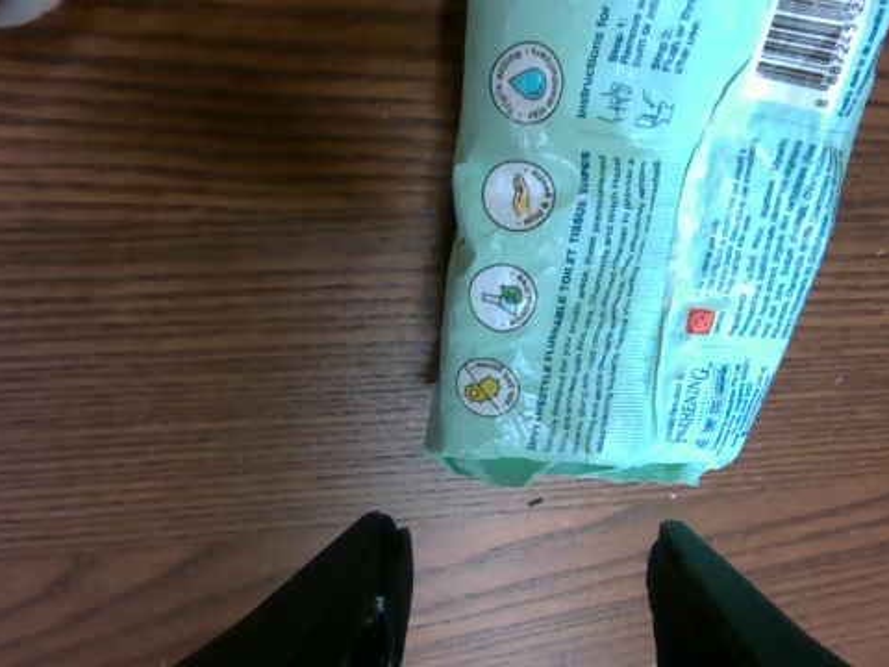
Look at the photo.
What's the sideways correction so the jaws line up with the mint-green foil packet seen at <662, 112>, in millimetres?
25 millimetres to the right.
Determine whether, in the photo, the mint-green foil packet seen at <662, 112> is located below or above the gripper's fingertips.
Above.
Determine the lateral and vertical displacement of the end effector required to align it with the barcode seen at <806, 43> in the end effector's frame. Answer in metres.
0.049 metres to the right / 0.072 metres up.
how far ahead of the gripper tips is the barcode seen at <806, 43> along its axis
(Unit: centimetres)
4.3 centimetres.
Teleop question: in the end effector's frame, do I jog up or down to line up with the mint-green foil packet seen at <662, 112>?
Up.
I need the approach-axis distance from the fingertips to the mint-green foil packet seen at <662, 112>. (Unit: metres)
0.042 metres.
